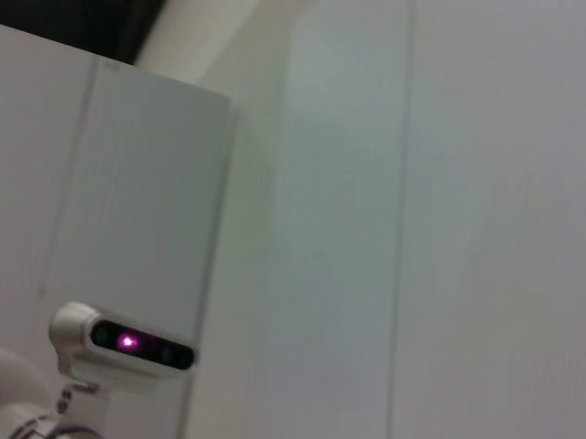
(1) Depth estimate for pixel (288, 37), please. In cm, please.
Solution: around 102.4 cm
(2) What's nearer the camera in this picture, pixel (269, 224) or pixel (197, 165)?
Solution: pixel (269, 224)
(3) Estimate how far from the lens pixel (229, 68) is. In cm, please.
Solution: around 129.8 cm
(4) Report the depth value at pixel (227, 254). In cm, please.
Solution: around 108.9 cm
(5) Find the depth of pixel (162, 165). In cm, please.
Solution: around 115.9 cm
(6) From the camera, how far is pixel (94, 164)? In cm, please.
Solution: around 110.0 cm
